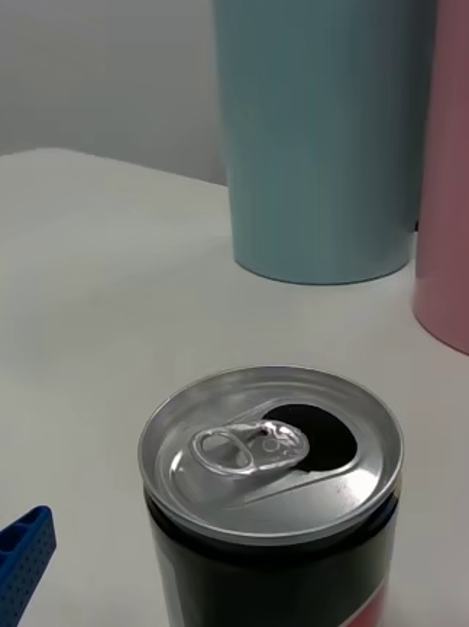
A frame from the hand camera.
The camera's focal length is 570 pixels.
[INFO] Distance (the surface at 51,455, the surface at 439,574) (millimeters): 179
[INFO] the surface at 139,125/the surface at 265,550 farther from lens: surface at 139,125
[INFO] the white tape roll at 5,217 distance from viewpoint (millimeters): not visible
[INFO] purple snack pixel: not visible
